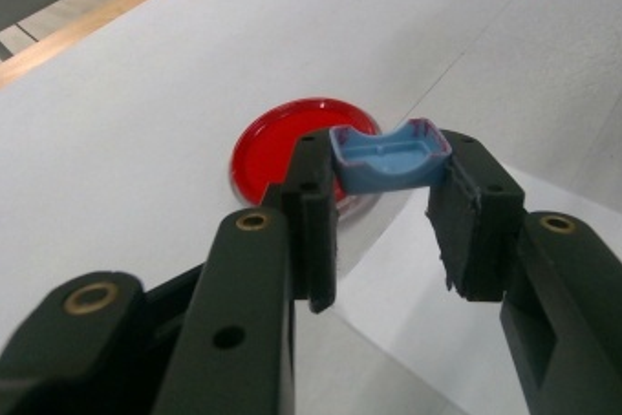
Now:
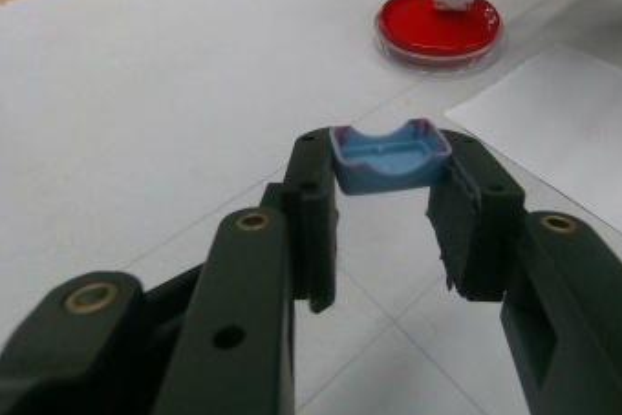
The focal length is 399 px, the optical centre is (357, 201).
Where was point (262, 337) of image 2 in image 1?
on the gripper
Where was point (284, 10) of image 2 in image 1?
[134, 156]
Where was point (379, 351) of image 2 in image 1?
out of view
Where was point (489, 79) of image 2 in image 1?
[375, 224]
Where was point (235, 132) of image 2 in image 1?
hidden
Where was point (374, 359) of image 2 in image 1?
out of view
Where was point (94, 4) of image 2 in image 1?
out of view
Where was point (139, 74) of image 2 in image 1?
out of view
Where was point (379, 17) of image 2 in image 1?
[230, 166]
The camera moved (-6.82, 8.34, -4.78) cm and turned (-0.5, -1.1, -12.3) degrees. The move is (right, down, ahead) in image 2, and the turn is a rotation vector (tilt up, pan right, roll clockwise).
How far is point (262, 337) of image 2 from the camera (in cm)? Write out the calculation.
In image 1: it moves with the camera, so can't triangulate
Depth: about 5.1 cm
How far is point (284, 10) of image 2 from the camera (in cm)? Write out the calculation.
In image 1: (134, 156)
Lens distortion: small
With the camera's turn undone = (134, 156) rotated by (0.5, 1.1, 12.3) degrees = (158, 108)
Shift in x = 158 - 284 = -126 px
Pixels from centre = 158 - 357 = -199 px
Depth = (focal length * move right - pixels from centre * move ahead) / shift = (399 * (-6.82) - (-199) * (-4.78)) / (-126) = (-2721.18 - 951.22) / (-126) = -3672.4 / (-126) = 29.1 cm
